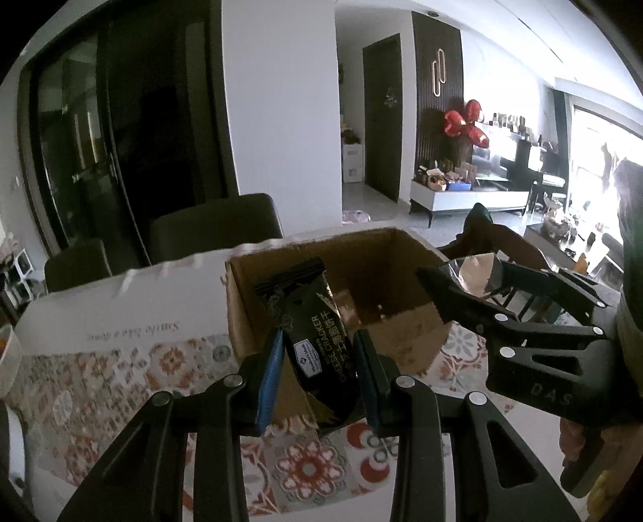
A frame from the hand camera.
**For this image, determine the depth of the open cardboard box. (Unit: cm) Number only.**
34.1

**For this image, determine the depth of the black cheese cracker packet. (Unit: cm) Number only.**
11.7

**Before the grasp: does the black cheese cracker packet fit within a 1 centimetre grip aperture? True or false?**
False

